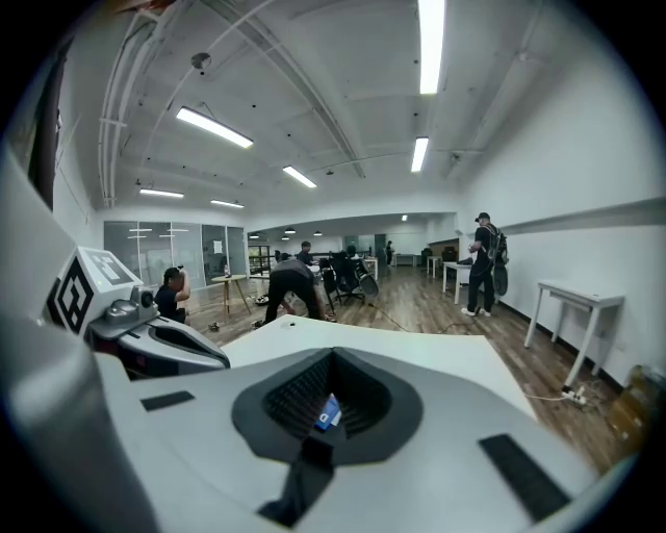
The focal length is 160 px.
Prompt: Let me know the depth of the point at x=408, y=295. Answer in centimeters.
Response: 331.1

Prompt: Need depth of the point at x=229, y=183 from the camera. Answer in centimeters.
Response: 399.7

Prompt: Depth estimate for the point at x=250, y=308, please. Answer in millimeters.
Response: 2787

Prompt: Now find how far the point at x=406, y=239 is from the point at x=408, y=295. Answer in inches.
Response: 102.0

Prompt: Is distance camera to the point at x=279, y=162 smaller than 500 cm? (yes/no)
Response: Yes

